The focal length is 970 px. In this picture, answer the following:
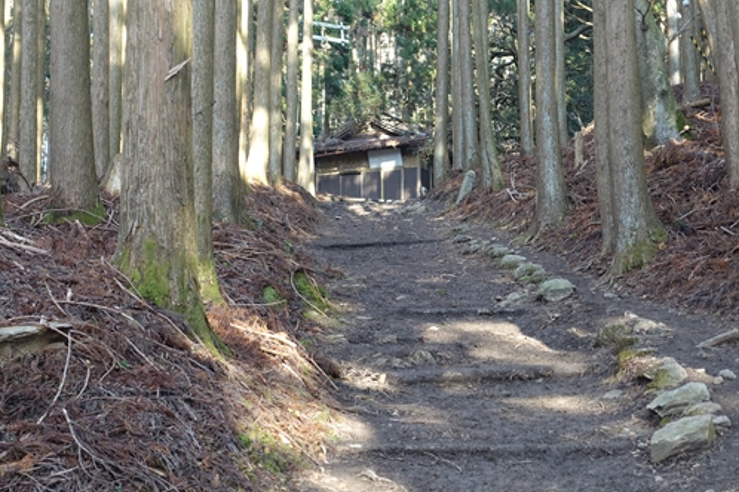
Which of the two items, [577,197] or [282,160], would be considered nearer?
[577,197]

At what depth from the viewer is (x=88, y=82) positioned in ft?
32.7

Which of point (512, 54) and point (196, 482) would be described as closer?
point (196, 482)

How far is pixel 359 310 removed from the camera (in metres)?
11.3

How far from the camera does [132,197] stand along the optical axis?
7.15 metres

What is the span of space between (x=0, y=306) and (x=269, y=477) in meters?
1.90

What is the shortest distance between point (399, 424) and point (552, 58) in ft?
34.7

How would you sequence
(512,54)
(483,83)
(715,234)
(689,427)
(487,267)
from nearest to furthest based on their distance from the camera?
(689,427) → (715,234) → (487,267) → (483,83) → (512,54)

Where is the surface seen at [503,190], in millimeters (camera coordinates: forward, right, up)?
(20924, 2901, 1203)

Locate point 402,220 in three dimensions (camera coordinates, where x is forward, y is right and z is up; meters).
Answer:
(23.27, 0.80, 0.62)

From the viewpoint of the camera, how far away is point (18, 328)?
5456 mm

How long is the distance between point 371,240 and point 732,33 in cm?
867

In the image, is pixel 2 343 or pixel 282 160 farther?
pixel 282 160

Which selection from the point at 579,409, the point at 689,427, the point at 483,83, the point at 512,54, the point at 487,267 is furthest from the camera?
the point at 512,54

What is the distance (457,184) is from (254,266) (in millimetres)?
17155

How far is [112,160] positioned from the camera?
1359 centimetres

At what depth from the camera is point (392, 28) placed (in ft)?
130

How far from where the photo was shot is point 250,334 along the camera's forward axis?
26.2 feet

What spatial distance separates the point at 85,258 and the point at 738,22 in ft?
22.9

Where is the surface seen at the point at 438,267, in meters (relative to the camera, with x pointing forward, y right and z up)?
(14.53, 1.03, -0.32)

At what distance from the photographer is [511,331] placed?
10250 millimetres

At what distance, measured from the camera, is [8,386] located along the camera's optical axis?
17.0ft

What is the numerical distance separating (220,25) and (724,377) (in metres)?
8.35
